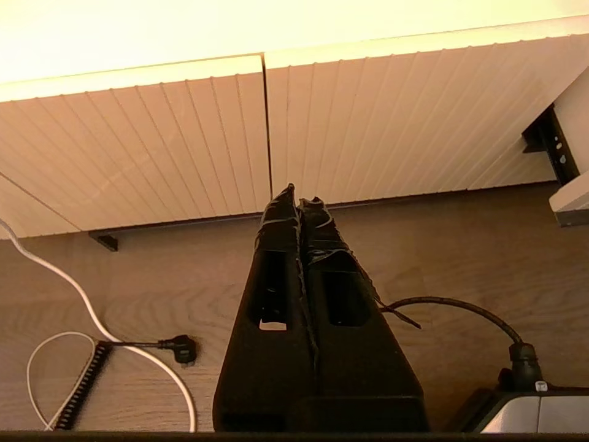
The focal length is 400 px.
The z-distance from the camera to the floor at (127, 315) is six hundred eighty-one millimetres.
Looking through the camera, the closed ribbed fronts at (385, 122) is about four hundred twenty-two millimetres away.
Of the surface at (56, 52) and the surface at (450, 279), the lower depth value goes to the surface at (56, 52).
